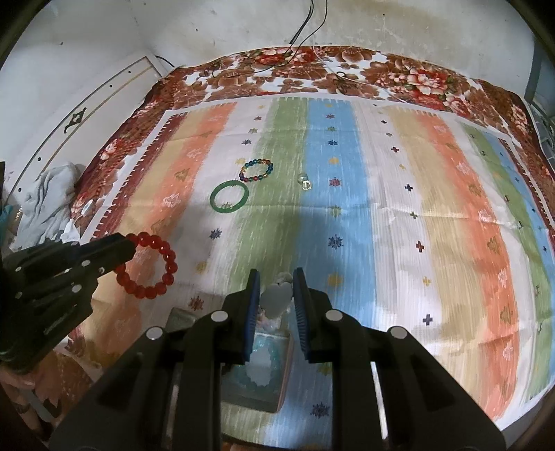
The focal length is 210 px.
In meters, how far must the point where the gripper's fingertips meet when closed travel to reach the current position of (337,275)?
0.17

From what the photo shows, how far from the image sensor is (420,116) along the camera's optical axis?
466mm

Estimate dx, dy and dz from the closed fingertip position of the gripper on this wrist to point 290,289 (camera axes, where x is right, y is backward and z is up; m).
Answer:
(0.006, 0.008, -0.002)

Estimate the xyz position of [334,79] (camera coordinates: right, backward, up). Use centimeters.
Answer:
(20.3, -61.8, 51.8)

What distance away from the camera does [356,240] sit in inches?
11.90

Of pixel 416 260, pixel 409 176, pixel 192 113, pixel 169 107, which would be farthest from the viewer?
pixel 169 107

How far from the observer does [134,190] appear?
445 mm

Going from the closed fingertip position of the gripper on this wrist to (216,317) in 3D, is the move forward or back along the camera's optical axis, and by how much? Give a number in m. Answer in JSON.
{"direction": "back", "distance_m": 0.050}

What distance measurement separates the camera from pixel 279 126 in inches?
19.04

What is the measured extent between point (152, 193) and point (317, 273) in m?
0.39

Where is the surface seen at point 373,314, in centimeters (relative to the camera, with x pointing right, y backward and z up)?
(12.3, -23.8, -11.7)

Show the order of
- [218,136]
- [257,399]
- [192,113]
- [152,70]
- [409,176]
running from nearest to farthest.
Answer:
1. [257,399]
2. [409,176]
3. [218,136]
4. [192,113]
5. [152,70]

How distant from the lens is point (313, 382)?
20.2cm

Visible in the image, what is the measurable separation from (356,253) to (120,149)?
2.621 ft

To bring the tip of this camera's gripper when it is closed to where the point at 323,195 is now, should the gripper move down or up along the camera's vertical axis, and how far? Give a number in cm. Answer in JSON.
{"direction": "up", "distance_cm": 8.6}

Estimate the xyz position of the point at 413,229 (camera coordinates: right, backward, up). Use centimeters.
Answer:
(22.0, -29.6, -0.8)

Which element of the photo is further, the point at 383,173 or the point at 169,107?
the point at 169,107

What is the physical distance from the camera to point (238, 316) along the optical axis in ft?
0.28

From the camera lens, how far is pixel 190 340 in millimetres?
65

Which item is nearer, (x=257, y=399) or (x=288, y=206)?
(x=257, y=399)

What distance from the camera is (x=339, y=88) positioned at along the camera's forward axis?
57.8cm

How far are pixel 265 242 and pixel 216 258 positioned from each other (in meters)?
0.08

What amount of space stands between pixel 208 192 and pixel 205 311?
0.742ft

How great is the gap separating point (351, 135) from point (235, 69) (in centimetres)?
66.0

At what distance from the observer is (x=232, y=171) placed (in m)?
0.42

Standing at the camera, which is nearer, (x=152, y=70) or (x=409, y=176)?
(x=409, y=176)

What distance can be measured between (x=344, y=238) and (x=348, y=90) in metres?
0.55
